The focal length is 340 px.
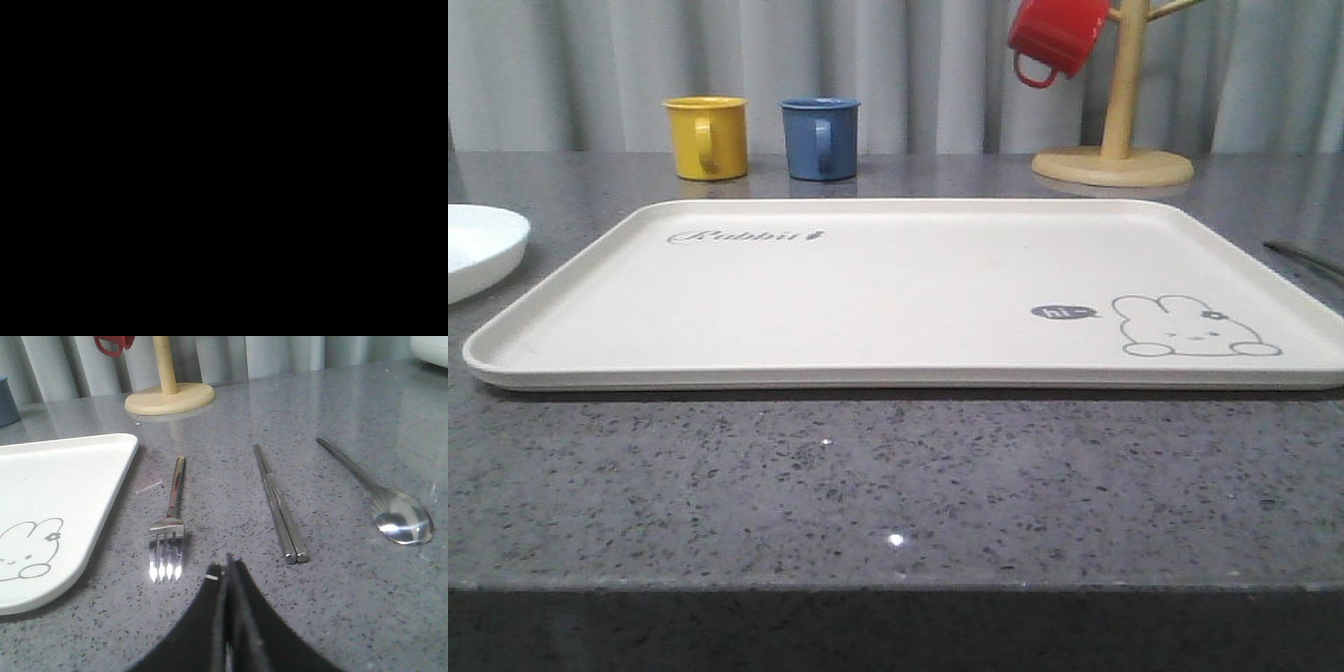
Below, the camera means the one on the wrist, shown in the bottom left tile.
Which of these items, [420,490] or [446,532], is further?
[420,490]

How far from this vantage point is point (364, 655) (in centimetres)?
15.8

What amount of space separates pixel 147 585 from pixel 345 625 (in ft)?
0.373

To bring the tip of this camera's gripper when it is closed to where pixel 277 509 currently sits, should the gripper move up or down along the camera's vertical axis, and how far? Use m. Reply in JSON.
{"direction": "up", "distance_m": 0.021}

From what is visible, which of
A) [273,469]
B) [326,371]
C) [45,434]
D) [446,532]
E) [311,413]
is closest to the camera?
[446,532]

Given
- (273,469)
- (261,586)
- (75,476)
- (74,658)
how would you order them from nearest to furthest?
(74,658) → (261,586) → (273,469) → (75,476)

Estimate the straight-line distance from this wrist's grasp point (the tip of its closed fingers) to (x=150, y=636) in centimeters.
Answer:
8.5

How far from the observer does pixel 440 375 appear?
53.3 centimetres

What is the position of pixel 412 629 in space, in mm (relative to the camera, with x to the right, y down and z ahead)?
(91, 64, 167)

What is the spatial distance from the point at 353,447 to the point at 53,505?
289mm

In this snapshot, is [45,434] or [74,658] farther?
[45,434]

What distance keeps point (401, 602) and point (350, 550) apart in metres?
0.046

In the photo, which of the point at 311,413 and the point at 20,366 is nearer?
the point at 311,413

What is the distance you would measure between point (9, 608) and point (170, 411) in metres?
0.378

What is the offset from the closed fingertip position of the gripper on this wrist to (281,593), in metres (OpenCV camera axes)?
(0.030, 0.023, 0.078)

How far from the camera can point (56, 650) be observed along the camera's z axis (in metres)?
0.178

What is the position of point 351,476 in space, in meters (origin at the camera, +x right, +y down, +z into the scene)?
(0.111, -0.016, 0.298)

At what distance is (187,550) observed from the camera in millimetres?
235

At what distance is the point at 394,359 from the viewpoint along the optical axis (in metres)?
0.664

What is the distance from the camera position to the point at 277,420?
44.2cm

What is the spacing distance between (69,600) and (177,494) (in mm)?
124

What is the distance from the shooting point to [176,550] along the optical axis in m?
0.236

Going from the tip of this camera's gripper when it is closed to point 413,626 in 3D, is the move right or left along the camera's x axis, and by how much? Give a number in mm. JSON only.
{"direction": "right", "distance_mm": 89}

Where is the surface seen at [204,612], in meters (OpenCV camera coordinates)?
(-0.004, 0.028, 0.082)

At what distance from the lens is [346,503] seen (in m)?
0.264

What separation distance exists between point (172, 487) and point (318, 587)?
0.532 ft

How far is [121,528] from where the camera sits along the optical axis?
0.266 m
